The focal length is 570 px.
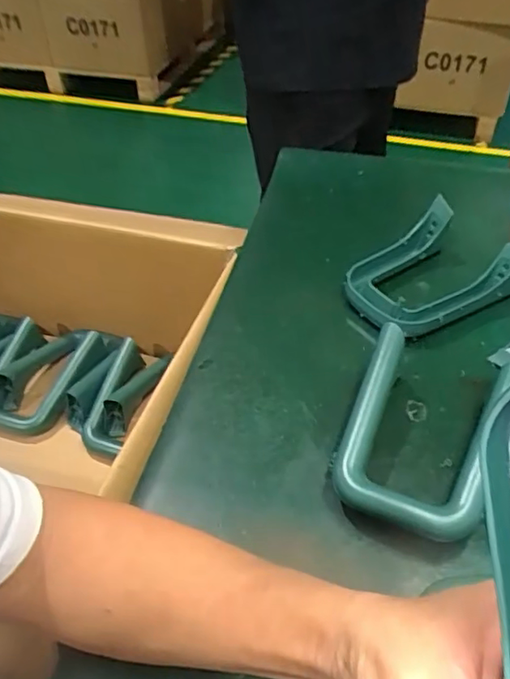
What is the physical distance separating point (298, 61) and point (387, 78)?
0.16 metres

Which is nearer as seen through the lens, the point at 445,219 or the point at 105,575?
the point at 105,575

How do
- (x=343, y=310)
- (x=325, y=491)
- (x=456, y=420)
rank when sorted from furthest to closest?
(x=343, y=310) → (x=456, y=420) → (x=325, y=491)

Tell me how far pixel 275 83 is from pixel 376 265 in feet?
1.63

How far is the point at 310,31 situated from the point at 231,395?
0.60 m

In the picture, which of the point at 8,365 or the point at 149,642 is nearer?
the point at 149,642

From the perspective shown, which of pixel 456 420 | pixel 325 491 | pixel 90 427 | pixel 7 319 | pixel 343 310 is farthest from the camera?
pixel 7 319

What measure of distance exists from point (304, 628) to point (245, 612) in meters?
0.03

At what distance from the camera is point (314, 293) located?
0.62 meters

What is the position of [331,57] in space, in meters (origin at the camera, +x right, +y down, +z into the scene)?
(0.118, -0.432, 0.892)

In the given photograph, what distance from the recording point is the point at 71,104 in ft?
7.87

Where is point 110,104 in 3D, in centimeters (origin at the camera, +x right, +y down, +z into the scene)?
(-59.2, -97.0, 244.6)

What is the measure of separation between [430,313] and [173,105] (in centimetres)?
242.7

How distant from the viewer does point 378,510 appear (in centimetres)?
39.0

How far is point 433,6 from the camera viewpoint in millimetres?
2281

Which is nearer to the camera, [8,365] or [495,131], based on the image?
[8,365]

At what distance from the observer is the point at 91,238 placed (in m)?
0.70

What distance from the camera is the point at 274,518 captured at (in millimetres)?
416

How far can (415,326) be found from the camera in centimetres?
53.2

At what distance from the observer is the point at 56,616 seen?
0.32 metres

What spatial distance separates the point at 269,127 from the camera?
3.467ft

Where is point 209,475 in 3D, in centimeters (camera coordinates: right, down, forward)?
(-3.5, 10.7, 44.4)

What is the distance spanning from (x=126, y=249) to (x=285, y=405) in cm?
30.8
